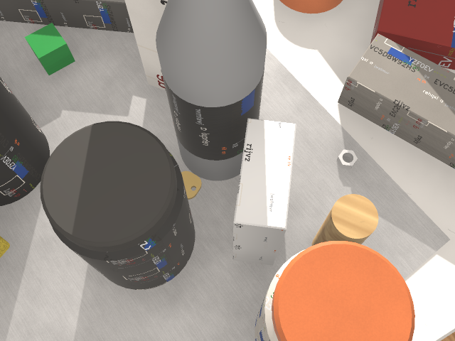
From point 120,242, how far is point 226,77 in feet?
0.323

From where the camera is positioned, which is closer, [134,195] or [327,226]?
[134,195]

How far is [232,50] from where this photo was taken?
0.821 ft

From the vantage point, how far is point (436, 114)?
36.9cm

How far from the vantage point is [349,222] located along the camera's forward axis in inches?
11.64

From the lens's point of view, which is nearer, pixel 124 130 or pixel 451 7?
pixel 124 130

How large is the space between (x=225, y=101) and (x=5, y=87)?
146 millimetres

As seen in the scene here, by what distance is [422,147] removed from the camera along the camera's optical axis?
39.6 cm

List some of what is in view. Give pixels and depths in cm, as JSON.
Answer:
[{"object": "nut", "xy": [348, 154], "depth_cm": 39.5}, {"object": "jar", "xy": [119, 204], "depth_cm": 25.7}]

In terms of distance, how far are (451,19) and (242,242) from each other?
259 millimetres

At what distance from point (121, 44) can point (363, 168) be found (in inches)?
8.98

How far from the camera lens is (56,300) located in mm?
358

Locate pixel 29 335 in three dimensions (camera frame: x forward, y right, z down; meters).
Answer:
(0.349, -0.136, 0.113)

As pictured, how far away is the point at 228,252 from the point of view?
370mm

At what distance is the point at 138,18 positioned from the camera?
0.342 meters

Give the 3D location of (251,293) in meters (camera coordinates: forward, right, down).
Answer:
(0.359, 0.017, 0.086)

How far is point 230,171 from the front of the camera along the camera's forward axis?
378mm

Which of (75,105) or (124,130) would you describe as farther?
(75,105)
